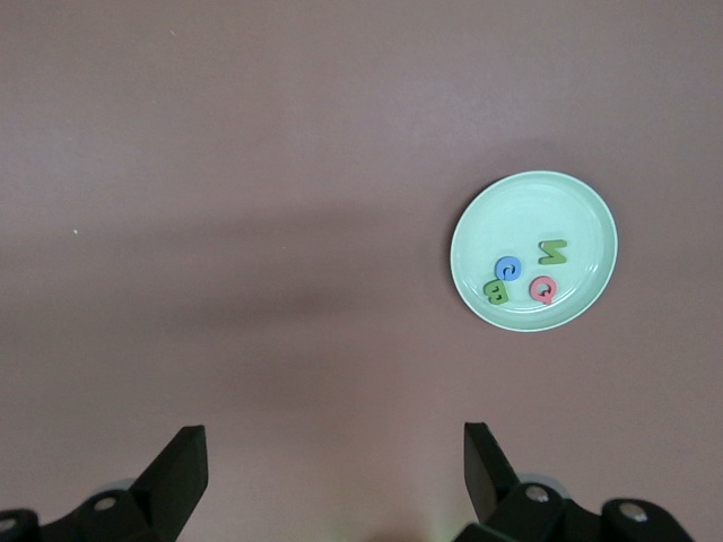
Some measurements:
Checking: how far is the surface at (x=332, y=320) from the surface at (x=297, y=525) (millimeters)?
~347 mm.
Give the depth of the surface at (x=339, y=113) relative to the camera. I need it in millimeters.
~519 mm.
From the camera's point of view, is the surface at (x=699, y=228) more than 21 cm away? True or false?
True.
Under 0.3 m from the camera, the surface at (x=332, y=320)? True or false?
False.
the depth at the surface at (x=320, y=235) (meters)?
~0.557 m.
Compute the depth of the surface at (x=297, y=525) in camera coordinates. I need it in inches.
~26.5 in.
